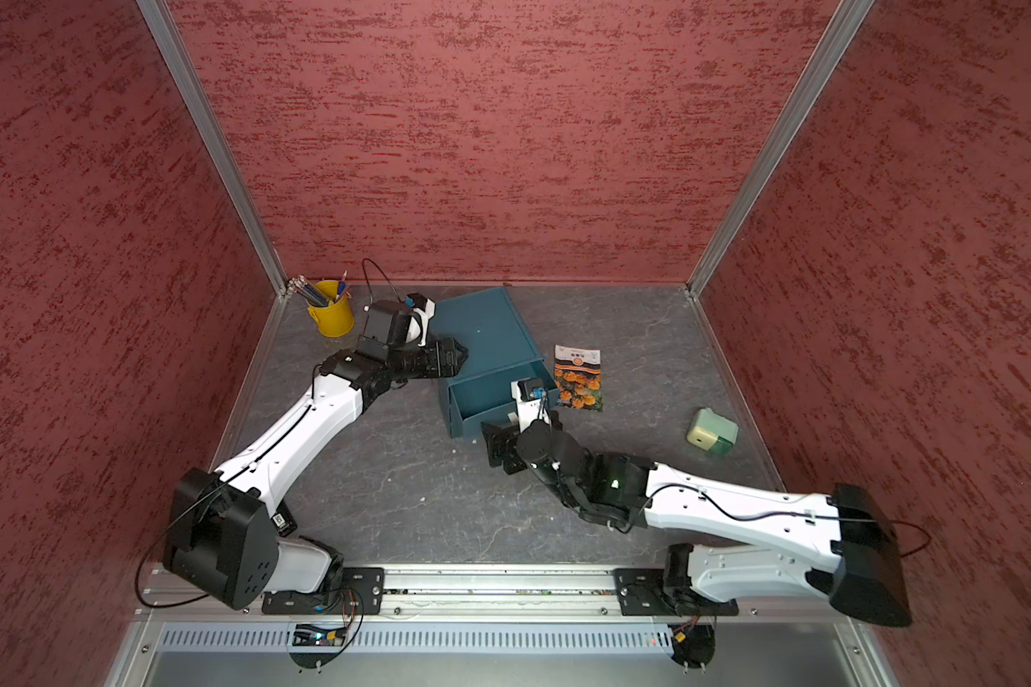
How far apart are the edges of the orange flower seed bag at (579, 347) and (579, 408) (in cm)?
16.2
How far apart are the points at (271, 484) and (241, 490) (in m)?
0.027
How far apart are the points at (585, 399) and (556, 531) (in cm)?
29.9
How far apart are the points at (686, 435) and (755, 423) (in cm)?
22.4
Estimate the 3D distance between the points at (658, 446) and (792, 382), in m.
0.305
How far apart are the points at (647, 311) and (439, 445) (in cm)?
67.0
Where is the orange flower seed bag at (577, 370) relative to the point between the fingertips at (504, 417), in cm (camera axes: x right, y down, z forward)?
20.3, -5.1, 30.0
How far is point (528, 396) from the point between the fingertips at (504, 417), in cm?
13.5
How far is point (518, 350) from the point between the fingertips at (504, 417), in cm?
13.6
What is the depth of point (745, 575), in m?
0.561
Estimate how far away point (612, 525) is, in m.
0.522
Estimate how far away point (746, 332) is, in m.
1.064
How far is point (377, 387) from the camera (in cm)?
59.6
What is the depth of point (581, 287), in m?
1.239
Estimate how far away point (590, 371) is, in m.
1.059
